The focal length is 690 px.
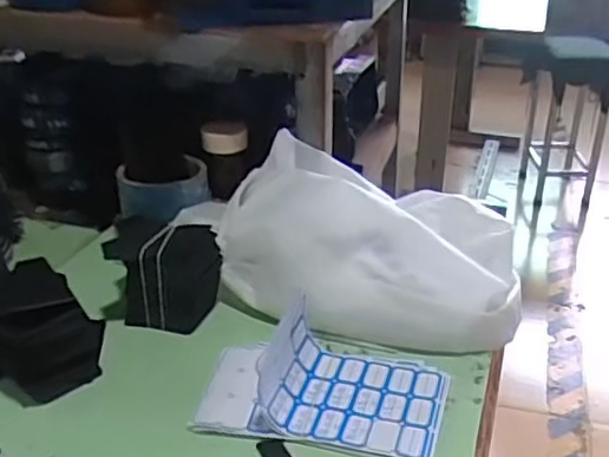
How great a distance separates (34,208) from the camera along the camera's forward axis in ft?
3.399

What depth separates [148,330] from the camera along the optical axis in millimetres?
727

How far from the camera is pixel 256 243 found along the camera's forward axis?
743 millimetres

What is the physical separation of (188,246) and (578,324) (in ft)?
5.283

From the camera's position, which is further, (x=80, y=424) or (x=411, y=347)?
(x=411, y=347)

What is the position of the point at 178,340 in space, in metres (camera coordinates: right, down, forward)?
(-0.129, 0.116, 0.720)

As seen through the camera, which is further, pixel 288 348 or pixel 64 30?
pixel 64 30

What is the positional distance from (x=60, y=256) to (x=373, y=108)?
70.1 cm

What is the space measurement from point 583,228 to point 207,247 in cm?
213.2

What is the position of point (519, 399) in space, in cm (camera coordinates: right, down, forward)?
(53.2, 42.3, 166.1)

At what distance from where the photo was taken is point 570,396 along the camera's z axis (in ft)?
5.535

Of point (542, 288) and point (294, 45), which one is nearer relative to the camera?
point (294, 45)

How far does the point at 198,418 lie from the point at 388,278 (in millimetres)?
232

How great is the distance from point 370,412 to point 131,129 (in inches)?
20.00

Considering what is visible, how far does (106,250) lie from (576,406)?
1.366 meters

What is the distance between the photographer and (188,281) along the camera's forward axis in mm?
704

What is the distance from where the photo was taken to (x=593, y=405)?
1.672 metres

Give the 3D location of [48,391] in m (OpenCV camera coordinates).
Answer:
(-0.232, 0.149, 0.640)

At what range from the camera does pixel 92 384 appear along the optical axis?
2.170 ft

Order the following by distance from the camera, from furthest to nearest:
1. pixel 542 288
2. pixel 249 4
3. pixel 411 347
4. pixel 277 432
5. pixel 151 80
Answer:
pixel 542 288
pixel 151 80
pixel 249 4
pixel 411 347
pixel 277 432

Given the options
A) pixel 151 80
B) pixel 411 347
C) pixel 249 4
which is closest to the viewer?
pixel 411 347

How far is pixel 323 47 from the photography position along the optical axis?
753 mm

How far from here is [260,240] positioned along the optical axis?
741mm
